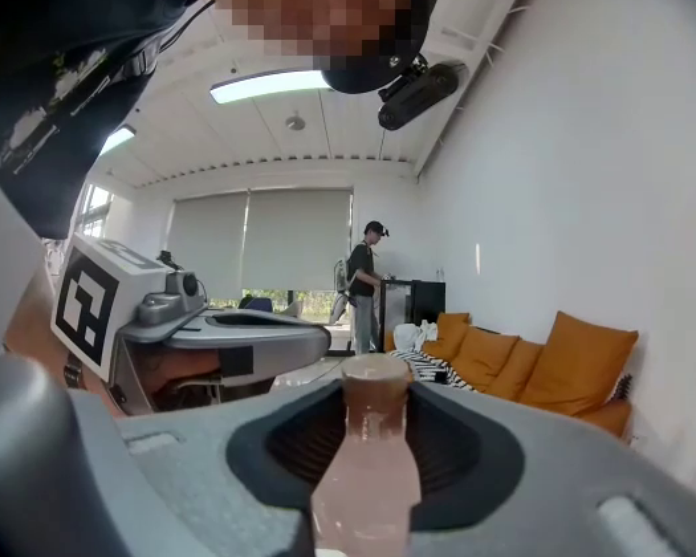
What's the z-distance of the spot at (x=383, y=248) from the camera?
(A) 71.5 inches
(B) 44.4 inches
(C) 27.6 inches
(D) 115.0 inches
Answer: (D)
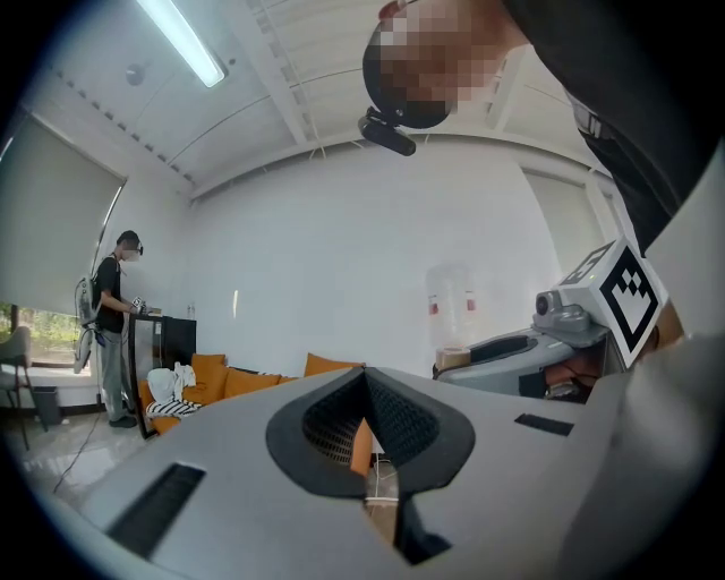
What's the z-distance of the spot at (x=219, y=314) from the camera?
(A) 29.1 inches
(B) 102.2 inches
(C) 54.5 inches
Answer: (C)
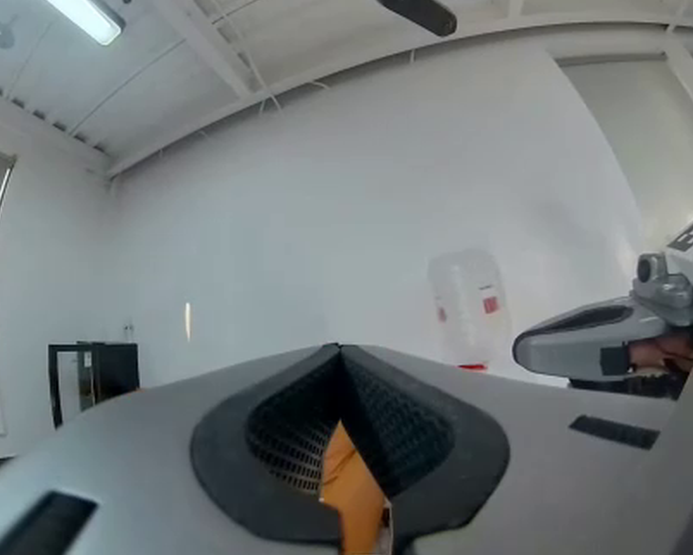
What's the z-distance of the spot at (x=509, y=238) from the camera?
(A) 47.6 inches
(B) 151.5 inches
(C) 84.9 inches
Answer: (A)
